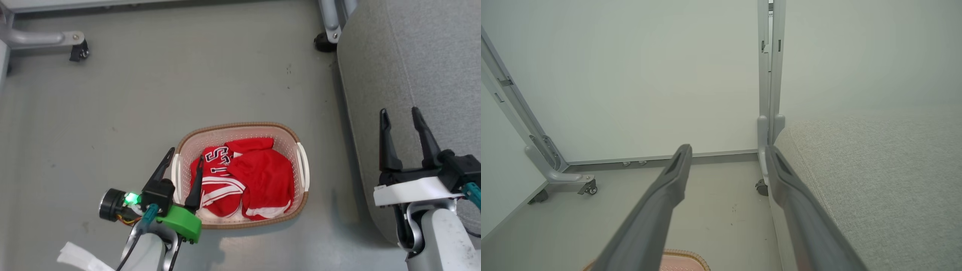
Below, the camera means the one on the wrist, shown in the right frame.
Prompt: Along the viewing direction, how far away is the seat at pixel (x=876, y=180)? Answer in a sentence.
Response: The depth is 9.9 inches.

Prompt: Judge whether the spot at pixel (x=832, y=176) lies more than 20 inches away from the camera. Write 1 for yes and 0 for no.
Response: 0

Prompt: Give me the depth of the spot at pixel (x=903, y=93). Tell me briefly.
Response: Close to 26.0 inches.

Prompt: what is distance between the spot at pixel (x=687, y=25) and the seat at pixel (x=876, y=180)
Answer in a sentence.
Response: I'd say 24.7 inches.

